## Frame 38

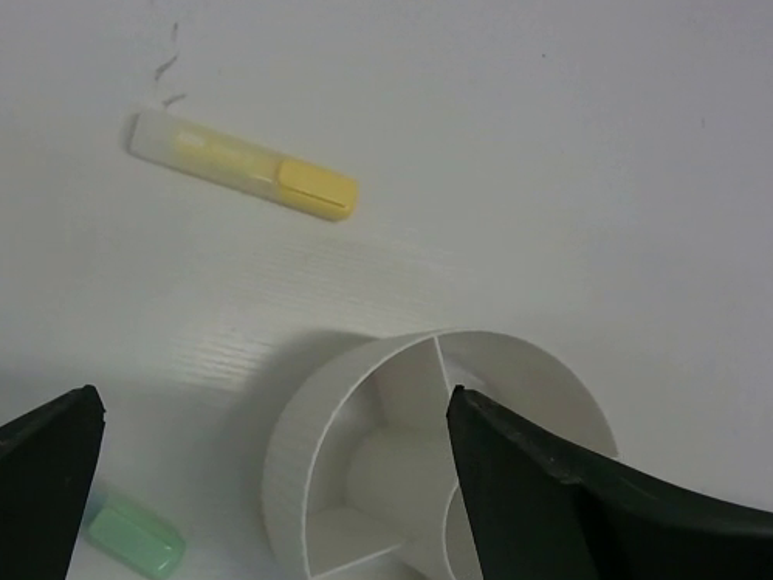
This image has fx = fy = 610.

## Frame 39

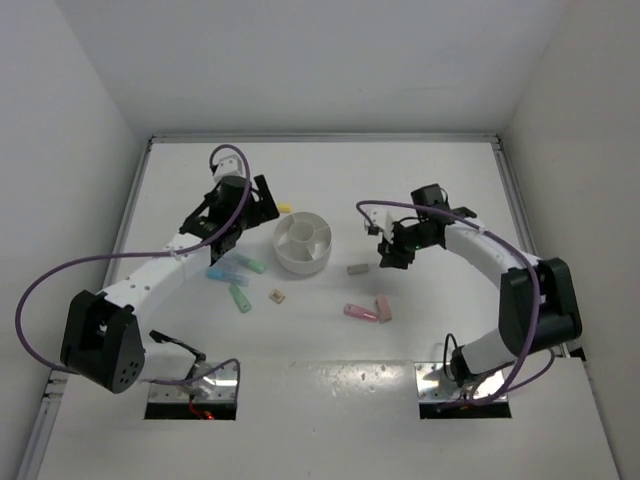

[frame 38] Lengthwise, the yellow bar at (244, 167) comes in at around 0.120 m.
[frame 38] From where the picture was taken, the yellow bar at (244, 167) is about 0.309 m away.
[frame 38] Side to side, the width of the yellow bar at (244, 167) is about 0.026 m.
